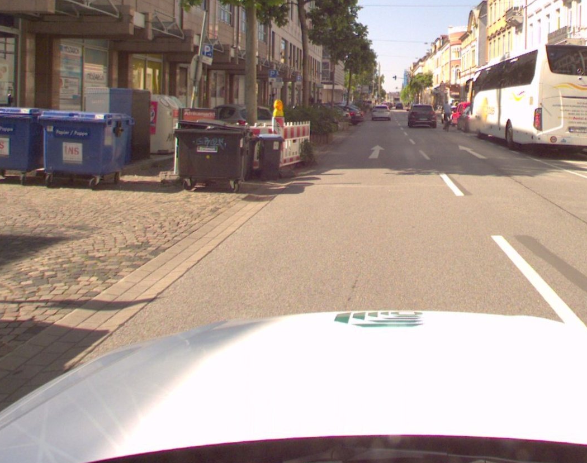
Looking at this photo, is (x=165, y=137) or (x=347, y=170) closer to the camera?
(x=347, y=170)

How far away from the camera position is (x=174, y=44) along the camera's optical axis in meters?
22.1

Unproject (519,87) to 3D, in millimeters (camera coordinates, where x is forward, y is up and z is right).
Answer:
(16775, 4633, 7541)

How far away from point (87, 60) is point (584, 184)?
1857cm

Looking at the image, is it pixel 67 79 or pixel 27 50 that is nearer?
pixel 27 50

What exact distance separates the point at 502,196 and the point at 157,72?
75.6 feet

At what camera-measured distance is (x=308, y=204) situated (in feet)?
28.0

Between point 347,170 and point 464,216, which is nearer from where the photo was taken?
point 464,216

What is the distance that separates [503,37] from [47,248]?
55.5m

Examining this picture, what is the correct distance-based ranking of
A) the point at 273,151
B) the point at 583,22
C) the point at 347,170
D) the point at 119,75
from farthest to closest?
the point at 583,22, the point at 119,75, the point at 347,170, the point at 273,151

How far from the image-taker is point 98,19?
16.9 m

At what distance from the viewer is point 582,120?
14.4m

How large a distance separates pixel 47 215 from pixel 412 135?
2038 cm

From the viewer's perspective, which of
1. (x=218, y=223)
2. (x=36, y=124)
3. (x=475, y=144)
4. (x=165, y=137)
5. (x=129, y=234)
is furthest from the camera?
(x=475, y=144)

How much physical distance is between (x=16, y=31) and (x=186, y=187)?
36.3ft

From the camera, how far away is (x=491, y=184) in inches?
387

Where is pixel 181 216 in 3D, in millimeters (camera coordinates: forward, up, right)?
(7819, 247, -1466)

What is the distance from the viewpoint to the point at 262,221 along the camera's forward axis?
7473mm

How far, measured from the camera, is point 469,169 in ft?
39.8

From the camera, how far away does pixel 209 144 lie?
9.74 m

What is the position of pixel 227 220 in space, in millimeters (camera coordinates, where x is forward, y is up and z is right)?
(7793, 192, -862)

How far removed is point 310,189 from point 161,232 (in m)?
3.64

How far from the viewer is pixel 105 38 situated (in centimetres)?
1833
